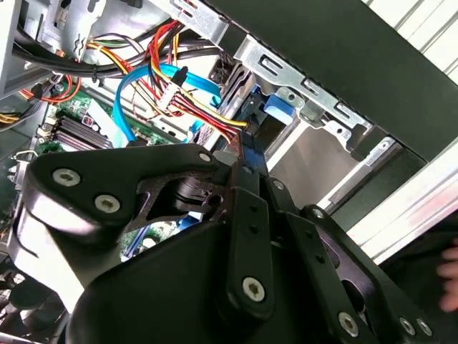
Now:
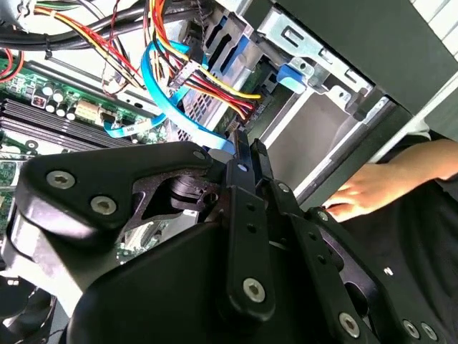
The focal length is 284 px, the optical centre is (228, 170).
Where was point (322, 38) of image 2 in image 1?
[300, 68]
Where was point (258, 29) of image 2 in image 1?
[234, 57]
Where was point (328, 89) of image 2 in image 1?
[325, 123]
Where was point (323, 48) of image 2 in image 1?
[305, 78]
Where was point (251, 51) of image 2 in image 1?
[248, 83]
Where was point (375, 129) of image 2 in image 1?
[379, 173]
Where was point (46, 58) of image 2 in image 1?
[99, 85]
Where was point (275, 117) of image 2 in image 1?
[268, 149]
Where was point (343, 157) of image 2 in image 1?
[344, 200]
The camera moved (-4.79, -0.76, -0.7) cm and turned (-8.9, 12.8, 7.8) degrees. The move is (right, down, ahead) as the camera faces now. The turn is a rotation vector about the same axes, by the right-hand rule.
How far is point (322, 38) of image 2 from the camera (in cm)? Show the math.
Match in image 1: (300, 68)
Lens distortion: small
Corrected for the turn = (300, 68) rotated by (8.9, -12.8, -7.8) degrees = (220, 13)
Shift in x = 220 − 322 = -102 px
Pixels from centre = 220 − 228 = -8 px
Depth = (focal length × move right − pixels from centre × move ahead) / shift = (284 × (-4.79) − (-8) × (-0.7)) / (-102) = (-1360.36 − 5.6) / (-102) = -1365.96 / (-102) = 13.4 cm
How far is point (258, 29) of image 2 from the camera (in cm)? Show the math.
Match in image 1: (234, 57)
Lens distortion: small
Corrected for the turn = (234, 57) rotated by (8.9, -12.8, -7.8) degrees = (147, 3)
Shift in x = 147 − 258 = -111 px
Pixels from centre = 147 − 228 = -81 px
Depth = (focal length × move right − pixels from centre × move ahead) / shift = (284 × (-4.79) − (-81) × (-0.7)) / (-111) = (-1360.36 − 56.7) / (-111) = -1417.06 / (-111) = 12.8 cm
